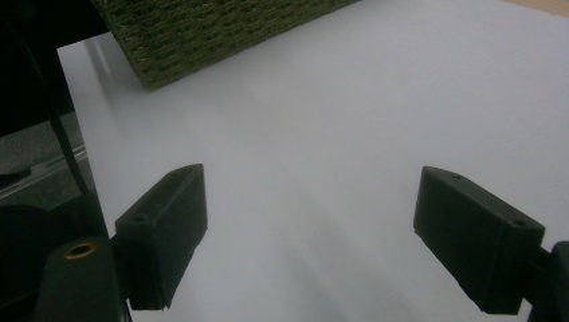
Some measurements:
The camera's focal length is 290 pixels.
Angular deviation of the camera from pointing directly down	40°
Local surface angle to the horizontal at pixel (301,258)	0°
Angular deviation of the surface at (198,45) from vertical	4°
